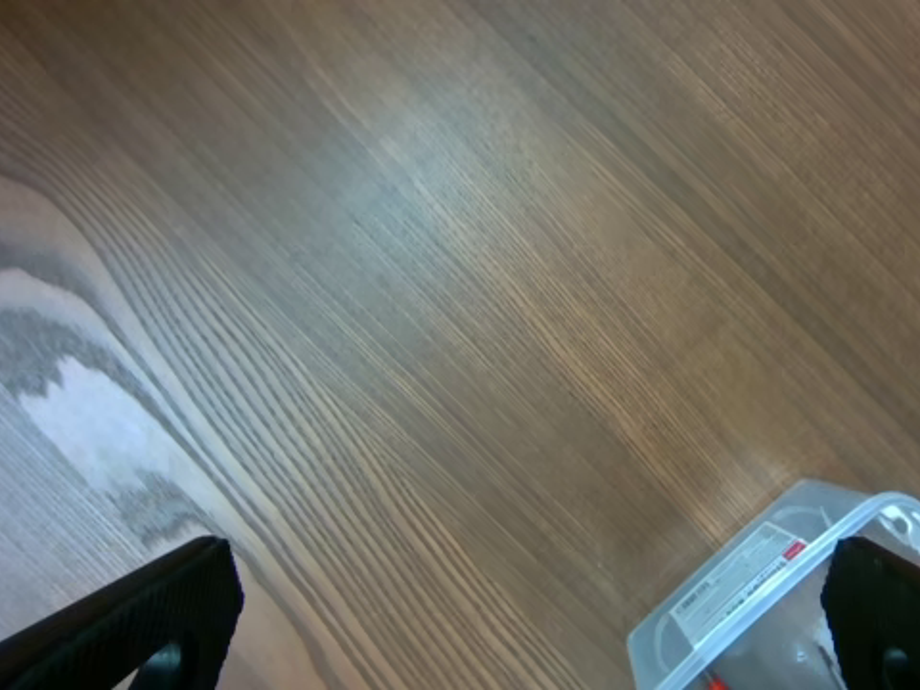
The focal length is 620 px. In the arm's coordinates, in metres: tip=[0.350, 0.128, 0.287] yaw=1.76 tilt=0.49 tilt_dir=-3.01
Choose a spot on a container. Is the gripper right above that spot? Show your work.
Container: at (735, 631)
Where the gripper would land: (521, 413)
Offset right in the image ≈ 0.104 m
Offset up in the image ≈ -0.097 m
Image right, in the arm's axes = (cos(yaw), sin(yaw)) = (cos(1.76), sin(1.76)) = (-0.188, 0.982)
Image up, in the arm's axes = (-sin(yaw), cos(yaw)) = (-0.982, -0.188)
Move = offset right × image right + offset up × image up = 0.104 × (-0.188, 0.982) + (-0.097) × (-0.982, -0.188) = (0.076, 0.120) m
Target = tip + move = (0.350, 0.128) + (0.076, 0.120) = (0.426, 0.248) m
Distance to move = √(0.076² + 0.120²) = 0.142 m
Lined up (within 0.02 m)? 0.142 ≥ 0.02, so no
